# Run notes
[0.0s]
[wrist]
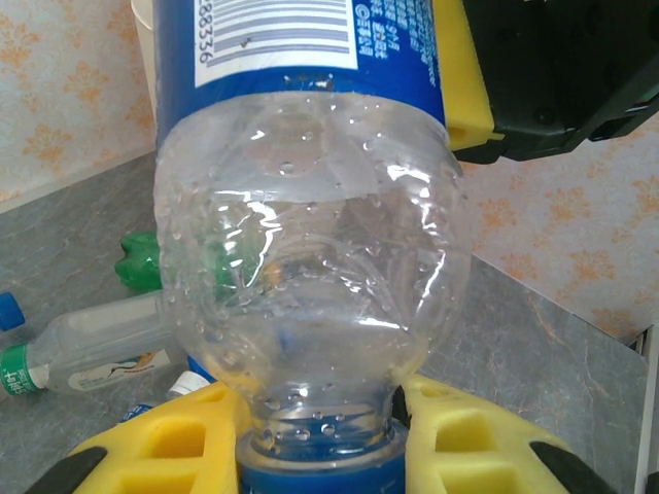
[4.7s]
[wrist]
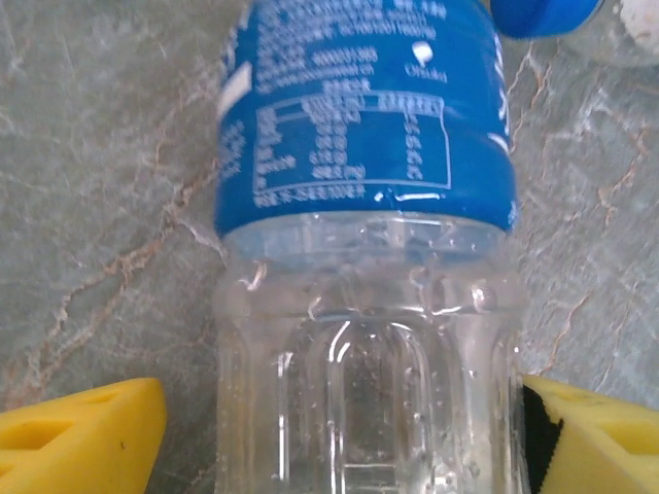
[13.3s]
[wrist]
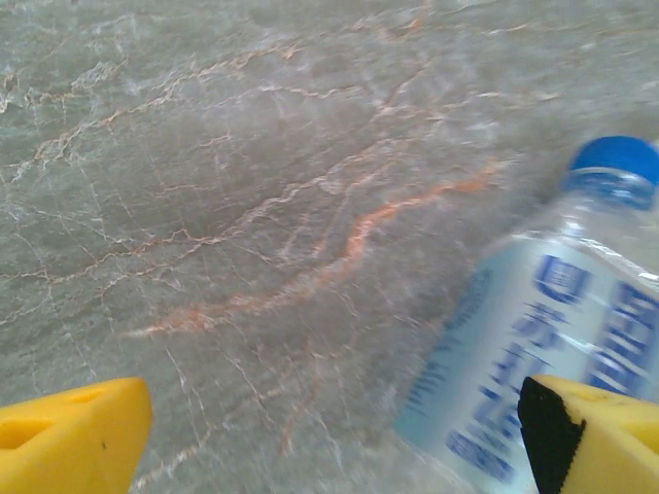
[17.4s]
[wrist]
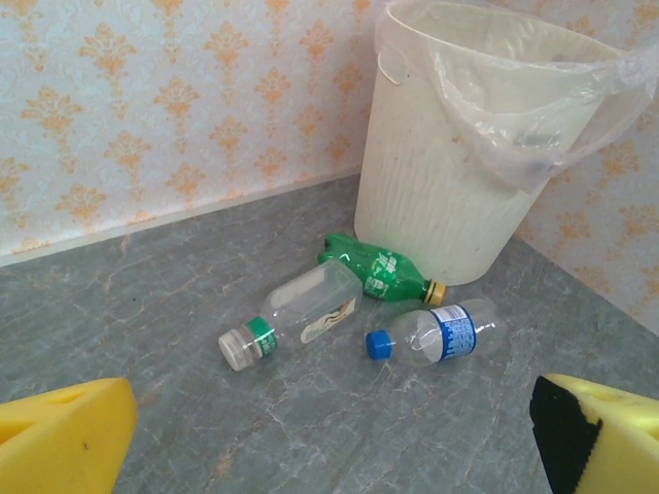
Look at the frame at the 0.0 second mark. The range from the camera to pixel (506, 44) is 0.112 meters.
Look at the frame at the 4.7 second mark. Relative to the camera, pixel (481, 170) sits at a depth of 0.073 meters.
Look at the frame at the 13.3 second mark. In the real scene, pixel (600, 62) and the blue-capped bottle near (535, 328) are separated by 0.176 meters, point to point.
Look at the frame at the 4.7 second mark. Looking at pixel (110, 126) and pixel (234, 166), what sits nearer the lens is pixel (234, 166).
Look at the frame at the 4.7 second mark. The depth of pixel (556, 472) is 0.070 meters.
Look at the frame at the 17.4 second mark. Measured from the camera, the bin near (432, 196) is 0.461 meters away.
